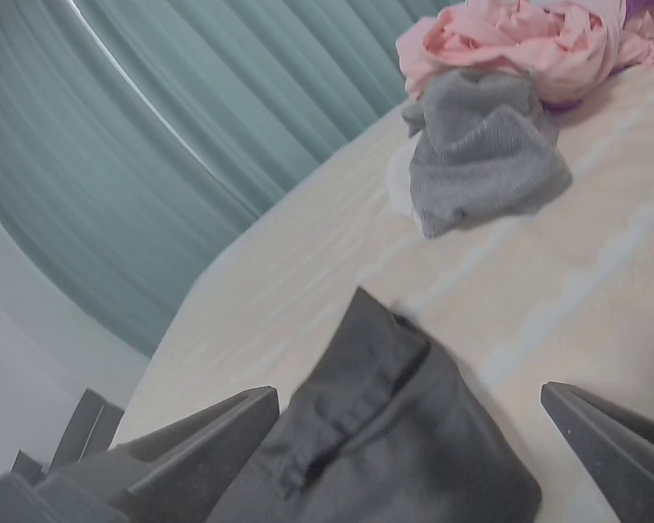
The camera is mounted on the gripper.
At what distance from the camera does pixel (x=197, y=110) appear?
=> Approximately 126.6 cm
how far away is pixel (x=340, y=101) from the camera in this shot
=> Approximately 122.8 cm
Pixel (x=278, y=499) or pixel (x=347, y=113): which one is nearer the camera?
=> Pixel (x=278, y=499)
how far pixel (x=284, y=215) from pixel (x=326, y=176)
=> Approximately 15.9 cm
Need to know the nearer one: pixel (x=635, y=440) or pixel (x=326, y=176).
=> Pixel (x=635, y=440)
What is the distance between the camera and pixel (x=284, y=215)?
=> Approximately 82.2 cm
